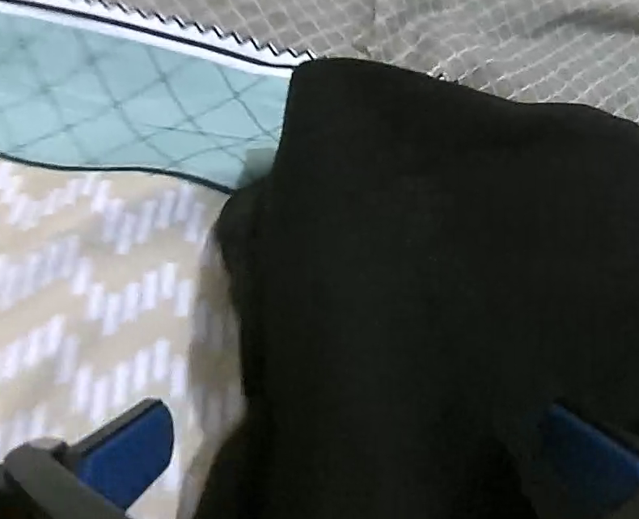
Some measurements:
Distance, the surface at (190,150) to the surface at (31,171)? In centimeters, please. They're about 7 cm apart.
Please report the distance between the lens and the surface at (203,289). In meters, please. About 0.23 m from the camera.
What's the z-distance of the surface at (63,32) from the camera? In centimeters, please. Somewhere near 25 cm.
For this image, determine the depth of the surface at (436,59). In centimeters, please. 31 cm from the camera.
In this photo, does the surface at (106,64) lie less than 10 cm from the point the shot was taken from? No.
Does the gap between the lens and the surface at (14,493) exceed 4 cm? Yes.
